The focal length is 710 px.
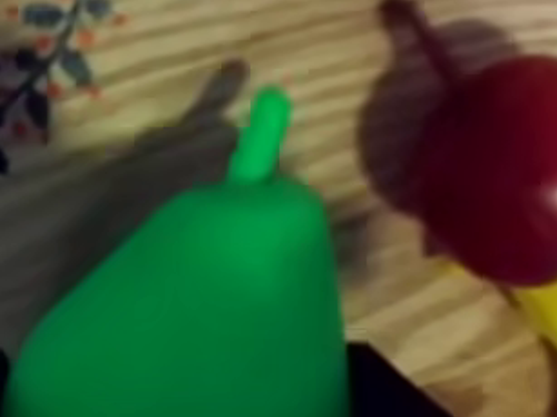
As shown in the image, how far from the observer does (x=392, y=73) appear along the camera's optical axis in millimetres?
162

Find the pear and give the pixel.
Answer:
(180,378)

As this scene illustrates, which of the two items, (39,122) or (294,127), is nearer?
(39,122)

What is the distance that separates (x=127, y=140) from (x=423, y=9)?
0.242 ft

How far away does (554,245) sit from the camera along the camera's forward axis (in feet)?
0.467

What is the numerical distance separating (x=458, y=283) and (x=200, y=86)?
92 millimetres

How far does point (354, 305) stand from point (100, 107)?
0.281ft

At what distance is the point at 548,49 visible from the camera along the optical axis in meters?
0.168

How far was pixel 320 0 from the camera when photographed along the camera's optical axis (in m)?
0.148

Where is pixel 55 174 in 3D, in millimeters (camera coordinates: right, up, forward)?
(-49, 8, 149)

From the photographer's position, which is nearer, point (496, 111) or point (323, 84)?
point (496, 111)

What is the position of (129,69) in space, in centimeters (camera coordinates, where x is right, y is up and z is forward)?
(-3.1, 2.9, 14.4)

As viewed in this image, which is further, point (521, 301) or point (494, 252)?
point (521, 301)

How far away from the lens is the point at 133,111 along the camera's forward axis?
0.148m

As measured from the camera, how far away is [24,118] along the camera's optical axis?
0.141 metres

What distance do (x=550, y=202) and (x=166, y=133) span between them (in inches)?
3.30

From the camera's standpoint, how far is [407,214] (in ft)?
0.590

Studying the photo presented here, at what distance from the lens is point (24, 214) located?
0.150 meters
